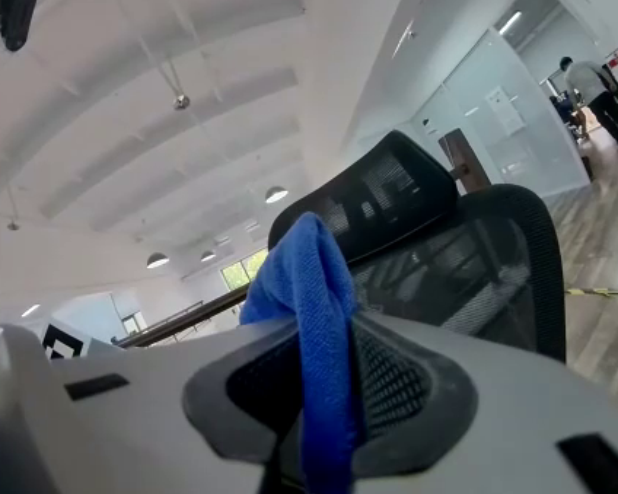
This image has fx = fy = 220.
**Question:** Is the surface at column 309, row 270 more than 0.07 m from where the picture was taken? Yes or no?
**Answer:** Yes

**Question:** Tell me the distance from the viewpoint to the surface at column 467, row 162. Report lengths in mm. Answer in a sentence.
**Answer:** Along the camera's viewing axis, the surface at column 467, row 162 is 1270 mm out.

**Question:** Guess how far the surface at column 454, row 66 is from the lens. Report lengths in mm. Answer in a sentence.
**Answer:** Relative to the camera, the surface at column 454, row 66 sits at a depth of 2187 mm.

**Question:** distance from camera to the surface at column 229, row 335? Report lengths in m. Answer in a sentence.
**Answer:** The surface at column 229, row 335 appears at a camera distance of 0.089 m.

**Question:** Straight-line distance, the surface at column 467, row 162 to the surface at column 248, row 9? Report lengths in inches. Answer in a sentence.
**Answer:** Between the surface at column 467, row 162 and the surface at column 248, row 9, the distance is 110.0 in.

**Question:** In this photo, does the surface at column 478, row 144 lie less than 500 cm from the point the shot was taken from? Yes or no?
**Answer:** Yes

